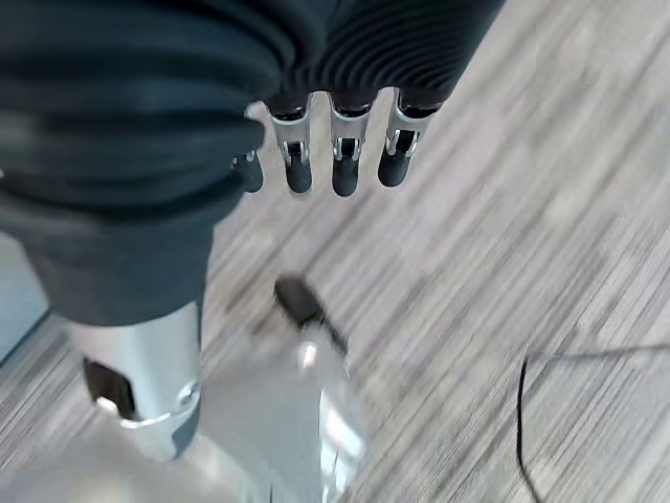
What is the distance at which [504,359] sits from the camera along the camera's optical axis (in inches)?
23.05

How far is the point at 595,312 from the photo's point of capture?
1.927 feet

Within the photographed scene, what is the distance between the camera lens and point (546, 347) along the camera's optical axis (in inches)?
23.02

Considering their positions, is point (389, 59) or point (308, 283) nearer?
point (389, 59)

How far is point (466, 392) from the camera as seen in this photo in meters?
0.583

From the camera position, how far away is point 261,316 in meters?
0.593

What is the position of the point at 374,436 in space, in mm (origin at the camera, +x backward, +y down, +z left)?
(-574, 293, -96)

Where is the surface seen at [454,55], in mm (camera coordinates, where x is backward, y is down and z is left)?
(-82, -52, -34)

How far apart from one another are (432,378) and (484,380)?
0.090 m

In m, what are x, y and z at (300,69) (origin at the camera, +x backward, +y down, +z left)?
(-0.077, -0.046, 0.004)

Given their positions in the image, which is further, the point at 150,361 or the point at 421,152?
the point at 421,152

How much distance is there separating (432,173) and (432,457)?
50.6cm

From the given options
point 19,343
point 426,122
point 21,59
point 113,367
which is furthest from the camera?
point 19,343

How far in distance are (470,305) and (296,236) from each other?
0.338 metres

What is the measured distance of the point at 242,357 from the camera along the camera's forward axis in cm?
58.4

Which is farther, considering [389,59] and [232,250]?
[232,250]

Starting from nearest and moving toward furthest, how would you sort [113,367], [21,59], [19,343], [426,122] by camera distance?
[21,59], [113,367], [426,122], [19,343]

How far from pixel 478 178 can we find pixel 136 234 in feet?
2.203

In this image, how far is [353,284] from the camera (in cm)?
59.7

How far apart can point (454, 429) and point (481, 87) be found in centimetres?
62.9

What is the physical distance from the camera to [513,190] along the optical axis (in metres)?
0.611

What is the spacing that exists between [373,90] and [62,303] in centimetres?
8.9

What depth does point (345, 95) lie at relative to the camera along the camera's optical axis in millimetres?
98
